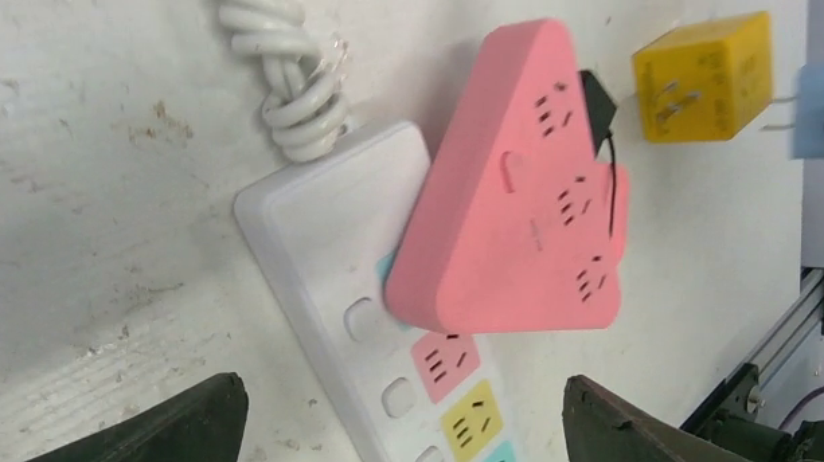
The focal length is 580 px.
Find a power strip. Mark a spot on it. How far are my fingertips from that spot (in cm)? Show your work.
Where the fingertips would meet: at (401, 385), depth ≈ 14.9 cm
Power strip: at (410, 379), depth ≈ 25.6 cm
Forward = object depth − fingertip depth = 25.6 − 14.9 = 10.7 cm
Right of the fingertips ≈ 0.0 cm
Down from the fingertips ≈ 1.0 cm
Total distance = √(forward² + right² + down²) = √(10.7² + 0.0² + 1.0²) = 10.7 cm
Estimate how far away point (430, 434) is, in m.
0.270
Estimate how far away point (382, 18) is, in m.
0.248
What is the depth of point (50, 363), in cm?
19.2
